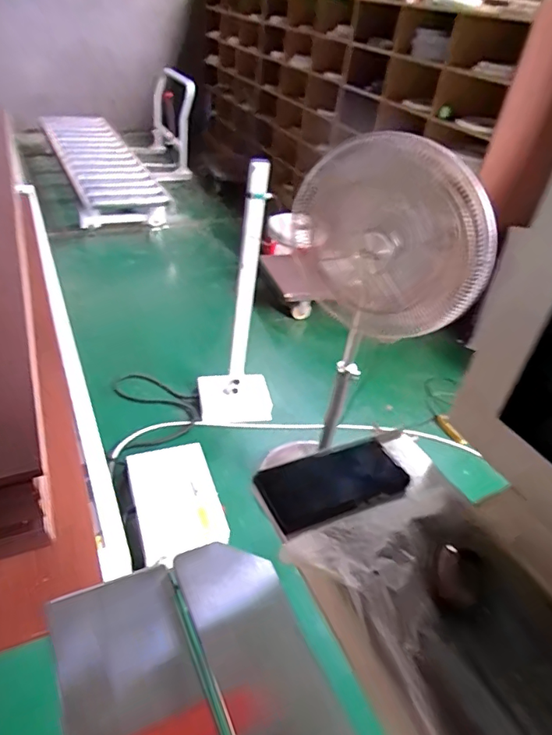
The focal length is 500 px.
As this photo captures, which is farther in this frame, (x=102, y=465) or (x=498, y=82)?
(x=498, y=82)

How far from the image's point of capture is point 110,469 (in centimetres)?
187.9

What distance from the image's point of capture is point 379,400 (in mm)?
2408

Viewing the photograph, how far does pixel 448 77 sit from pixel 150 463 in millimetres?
2204

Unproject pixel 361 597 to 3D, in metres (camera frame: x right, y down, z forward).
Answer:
(0.068, 0.183, 0.402)

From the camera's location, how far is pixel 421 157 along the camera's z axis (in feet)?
3.578

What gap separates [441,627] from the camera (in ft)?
1.336

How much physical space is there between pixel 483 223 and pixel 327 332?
142.9 cm

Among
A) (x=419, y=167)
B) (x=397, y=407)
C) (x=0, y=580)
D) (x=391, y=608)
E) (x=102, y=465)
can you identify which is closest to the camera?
(x=391, y=608)

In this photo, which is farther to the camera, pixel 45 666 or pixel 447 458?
pixel 447 458

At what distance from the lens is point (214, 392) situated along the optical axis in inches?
86.25

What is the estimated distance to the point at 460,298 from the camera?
3.830ft

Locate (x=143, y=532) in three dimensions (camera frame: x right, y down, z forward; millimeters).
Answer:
(-446, 559, 1684)

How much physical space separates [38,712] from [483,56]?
303.4cm

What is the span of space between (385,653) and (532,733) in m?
0.111

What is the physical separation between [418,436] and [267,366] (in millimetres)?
781

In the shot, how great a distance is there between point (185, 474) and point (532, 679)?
1.457 m

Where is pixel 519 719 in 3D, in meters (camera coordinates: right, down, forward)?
(0.177, 0.257, 0.371)

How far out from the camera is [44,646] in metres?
1.386

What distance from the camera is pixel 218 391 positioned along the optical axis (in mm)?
2198

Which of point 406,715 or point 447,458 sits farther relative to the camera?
point 447,458

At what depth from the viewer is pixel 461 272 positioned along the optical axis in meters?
1.186

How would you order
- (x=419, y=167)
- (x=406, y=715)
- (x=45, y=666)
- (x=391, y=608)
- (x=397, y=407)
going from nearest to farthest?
(x=406, y=715) → (x=391, y=608) → (x=419, y=167) → (x=45, y=666) → (x=397, y=407)
